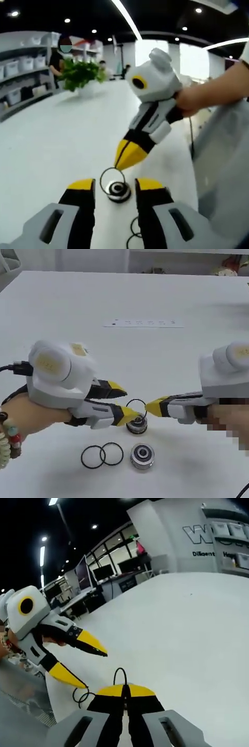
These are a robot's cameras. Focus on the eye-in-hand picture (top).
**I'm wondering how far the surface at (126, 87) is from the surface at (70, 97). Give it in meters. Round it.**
0.58 m.

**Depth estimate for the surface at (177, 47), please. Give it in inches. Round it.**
146 in.

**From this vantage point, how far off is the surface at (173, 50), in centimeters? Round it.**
386 cm.

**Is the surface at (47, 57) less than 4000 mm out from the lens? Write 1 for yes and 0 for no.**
1

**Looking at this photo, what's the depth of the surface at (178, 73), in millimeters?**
4268 mm.

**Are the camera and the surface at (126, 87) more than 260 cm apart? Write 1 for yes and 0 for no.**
0

